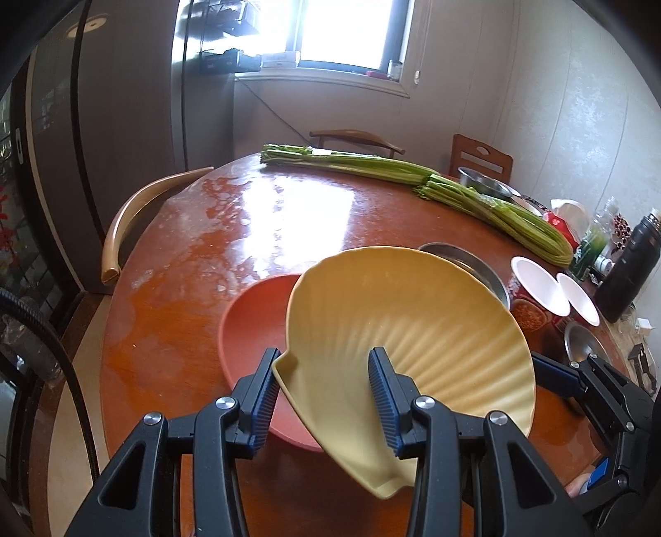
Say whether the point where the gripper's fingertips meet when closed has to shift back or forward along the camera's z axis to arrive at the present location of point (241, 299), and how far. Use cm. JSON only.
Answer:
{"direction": "forward", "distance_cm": 6.4}

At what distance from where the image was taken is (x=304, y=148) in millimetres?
499

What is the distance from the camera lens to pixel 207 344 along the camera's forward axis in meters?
0.191

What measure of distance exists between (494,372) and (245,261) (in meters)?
0.256

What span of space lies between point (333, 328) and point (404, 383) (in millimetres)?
55

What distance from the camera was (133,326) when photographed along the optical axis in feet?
0.607

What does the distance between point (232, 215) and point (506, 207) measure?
0.526m

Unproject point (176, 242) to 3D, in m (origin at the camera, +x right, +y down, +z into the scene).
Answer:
(-0.194, -0.059, 0.279)

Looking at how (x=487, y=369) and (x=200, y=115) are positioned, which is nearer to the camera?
(x=487, y=369)

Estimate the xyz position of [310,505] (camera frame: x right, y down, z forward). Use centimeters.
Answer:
(-1.1, 13.8, 11.7)

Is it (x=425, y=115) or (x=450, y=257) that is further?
(x=425, y=115)

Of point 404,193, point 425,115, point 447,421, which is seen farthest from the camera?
point 425,115

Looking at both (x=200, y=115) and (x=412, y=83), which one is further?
(x=412, y=83)

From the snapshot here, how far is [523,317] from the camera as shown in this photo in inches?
9.66

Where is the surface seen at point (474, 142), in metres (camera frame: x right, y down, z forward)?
(0.774, -0.770, 1.008)

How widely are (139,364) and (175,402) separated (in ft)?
0.170

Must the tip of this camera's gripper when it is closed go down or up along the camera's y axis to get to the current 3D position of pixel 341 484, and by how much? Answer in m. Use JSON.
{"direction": "down", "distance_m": 0.094}

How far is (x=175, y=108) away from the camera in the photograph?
51.4 cm

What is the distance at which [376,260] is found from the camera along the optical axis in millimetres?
154

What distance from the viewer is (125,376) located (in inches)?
5.92

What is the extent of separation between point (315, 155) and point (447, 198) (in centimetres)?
30.4

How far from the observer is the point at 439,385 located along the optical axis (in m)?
0.128

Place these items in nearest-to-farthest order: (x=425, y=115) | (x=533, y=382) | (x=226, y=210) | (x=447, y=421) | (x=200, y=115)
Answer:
(x=447, y=421) < (x=533, y=382) < (x=226, y=210) < (x=200, y=115) < (x=425, y=115)

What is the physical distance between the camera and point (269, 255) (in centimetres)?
28.4

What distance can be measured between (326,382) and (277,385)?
0.028m

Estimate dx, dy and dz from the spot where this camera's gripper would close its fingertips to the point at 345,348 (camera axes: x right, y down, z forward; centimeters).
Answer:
(0.9, -0.2, 0.4)

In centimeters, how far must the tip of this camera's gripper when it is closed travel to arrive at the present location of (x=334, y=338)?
1.0
